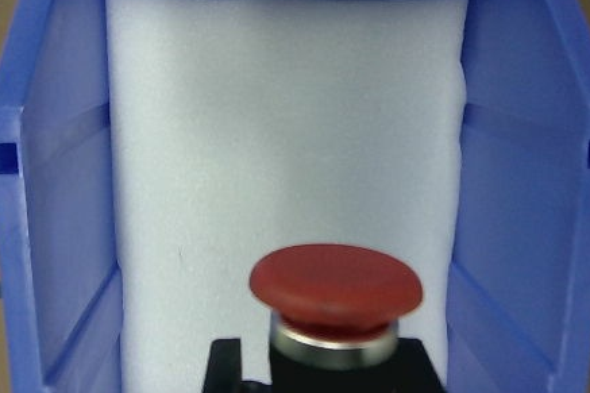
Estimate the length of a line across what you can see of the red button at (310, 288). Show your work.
True span ≈ 4.1 cm
Endpoints: (249, 282), (421, 299)
Span in the image = √((421 - 249)² + (299 - 282)²) = 173 px
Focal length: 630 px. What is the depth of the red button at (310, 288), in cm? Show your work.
Distance from the camera = focal length × true span / span in the image = 630 × 4.1 / 173 = 14.9 cm
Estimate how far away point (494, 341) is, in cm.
26.8
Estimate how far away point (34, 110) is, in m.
0.20
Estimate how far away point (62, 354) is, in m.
0.23
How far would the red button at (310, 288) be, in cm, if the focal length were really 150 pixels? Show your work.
Distance from the camera = focal length × true span / span in the image = 150 × 4.1 / 173 = 3.6 cm
